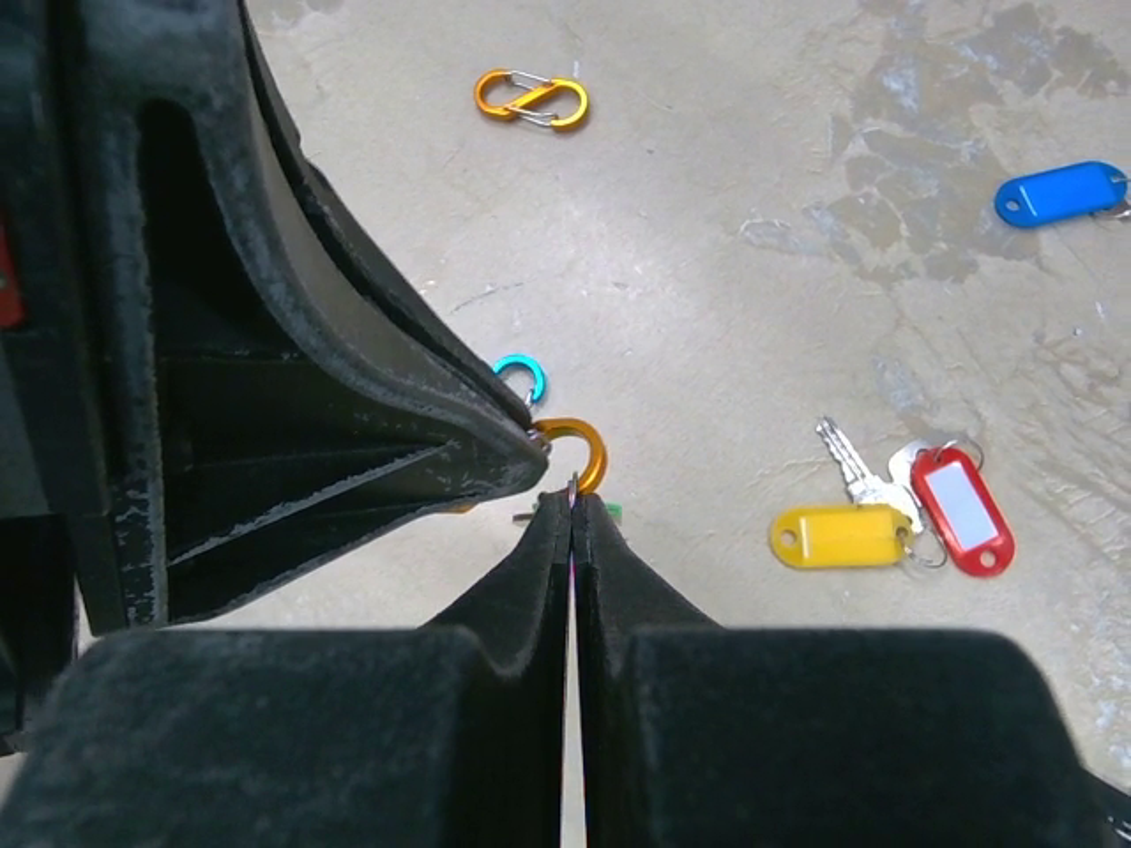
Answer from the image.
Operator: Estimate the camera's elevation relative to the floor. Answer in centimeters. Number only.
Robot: 26.4
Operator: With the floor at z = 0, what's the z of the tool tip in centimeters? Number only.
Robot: 11.5
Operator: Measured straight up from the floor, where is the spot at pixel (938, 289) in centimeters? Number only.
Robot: 0.0
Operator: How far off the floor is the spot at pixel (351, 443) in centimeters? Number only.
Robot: 15.6
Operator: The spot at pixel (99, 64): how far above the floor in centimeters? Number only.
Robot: 22.8
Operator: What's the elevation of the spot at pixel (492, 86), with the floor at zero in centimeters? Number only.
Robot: 0.0
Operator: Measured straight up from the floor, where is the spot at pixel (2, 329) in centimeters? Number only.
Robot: 22.0
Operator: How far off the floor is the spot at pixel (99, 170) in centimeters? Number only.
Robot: 22.3
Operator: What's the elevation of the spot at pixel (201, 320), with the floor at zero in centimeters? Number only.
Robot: 19.9
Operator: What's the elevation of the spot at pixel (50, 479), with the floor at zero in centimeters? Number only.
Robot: 20.4
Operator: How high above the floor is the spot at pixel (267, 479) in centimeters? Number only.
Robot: 16.3
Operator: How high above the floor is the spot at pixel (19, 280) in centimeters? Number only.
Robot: 22.3
